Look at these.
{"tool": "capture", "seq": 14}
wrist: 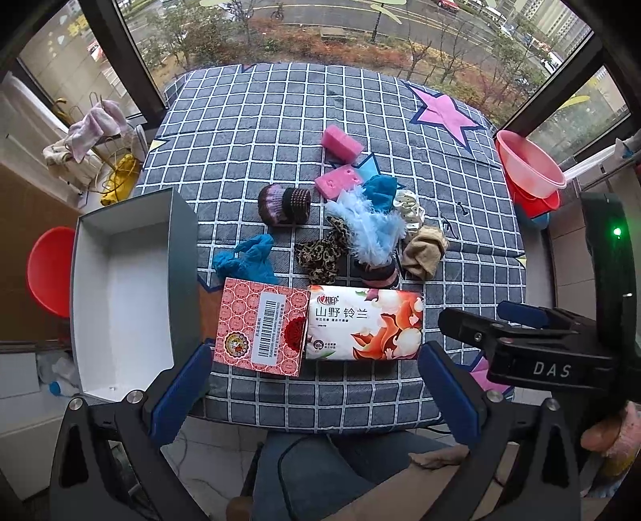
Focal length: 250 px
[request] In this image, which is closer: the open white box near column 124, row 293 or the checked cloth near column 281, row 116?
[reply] Closer: the open white box
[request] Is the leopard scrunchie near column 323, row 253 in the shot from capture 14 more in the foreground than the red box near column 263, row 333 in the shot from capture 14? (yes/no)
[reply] No
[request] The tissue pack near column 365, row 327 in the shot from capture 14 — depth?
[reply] Roughly 29.4 cm from the viewpoint.
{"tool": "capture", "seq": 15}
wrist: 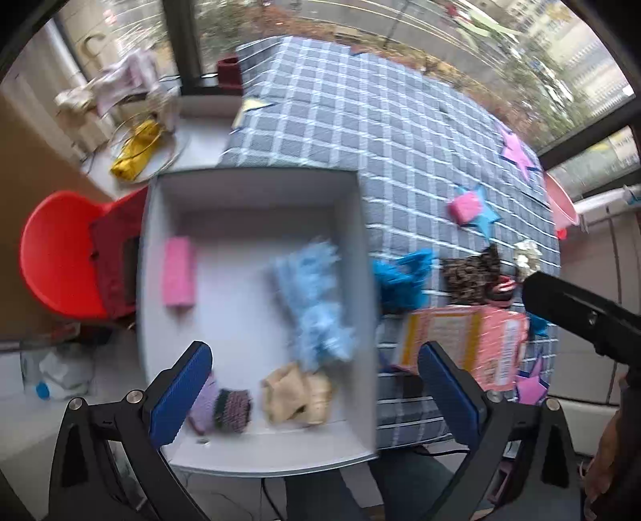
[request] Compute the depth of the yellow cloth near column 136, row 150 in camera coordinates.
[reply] The camera is 69.8 cm from the yellow cloth near column 136, row 150.
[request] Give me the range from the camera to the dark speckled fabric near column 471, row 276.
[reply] Approximately 30.0 cm.
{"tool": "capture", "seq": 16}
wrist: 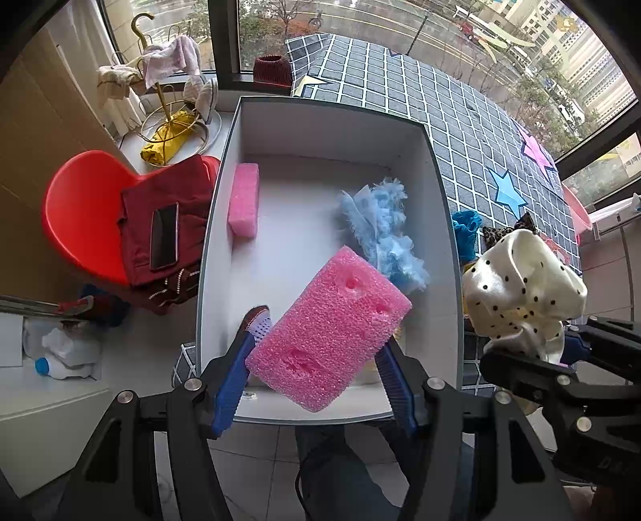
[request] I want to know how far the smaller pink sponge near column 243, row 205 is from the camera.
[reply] Somewhere near 21.7 cm.
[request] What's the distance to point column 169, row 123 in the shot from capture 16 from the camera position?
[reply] Maybe 72.3 cm.
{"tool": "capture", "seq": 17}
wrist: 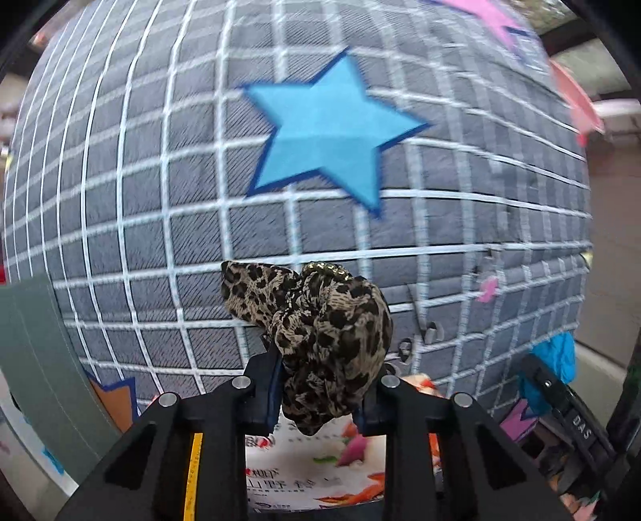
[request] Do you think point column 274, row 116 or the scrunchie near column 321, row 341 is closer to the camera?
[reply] The closer one is the scrunchie near column 321, row 341.
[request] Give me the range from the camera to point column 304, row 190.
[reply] That's 14.0 cm.
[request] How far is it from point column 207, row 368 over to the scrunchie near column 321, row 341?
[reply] roughly 12.2 cm
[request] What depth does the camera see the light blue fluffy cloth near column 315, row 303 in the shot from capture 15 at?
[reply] 24.7 cm.
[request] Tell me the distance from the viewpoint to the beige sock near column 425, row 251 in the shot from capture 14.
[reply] 34.1 cm.
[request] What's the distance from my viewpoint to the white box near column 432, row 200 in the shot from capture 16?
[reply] That's 21.6 cm.
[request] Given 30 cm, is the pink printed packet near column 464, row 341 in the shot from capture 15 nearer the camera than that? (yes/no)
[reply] Yes
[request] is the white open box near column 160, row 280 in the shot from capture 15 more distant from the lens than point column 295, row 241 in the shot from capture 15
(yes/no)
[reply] No
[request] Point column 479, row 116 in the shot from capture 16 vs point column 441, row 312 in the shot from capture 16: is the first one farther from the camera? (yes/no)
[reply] Yes
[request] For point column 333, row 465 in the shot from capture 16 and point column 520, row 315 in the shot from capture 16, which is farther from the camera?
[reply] I'd go with point column 333, row 465 in the shot from capture 16.
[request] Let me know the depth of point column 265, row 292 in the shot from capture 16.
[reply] Estimated at 25.0 cm.
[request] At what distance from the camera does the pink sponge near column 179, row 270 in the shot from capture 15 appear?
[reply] That's 22.2 cm.
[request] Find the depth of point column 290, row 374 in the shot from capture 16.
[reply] Maybe 9.9 cm.
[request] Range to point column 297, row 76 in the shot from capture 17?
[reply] 12.4 cm.
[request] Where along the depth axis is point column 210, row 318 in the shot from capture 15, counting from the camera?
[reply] Somewhere near 26.4 cm.
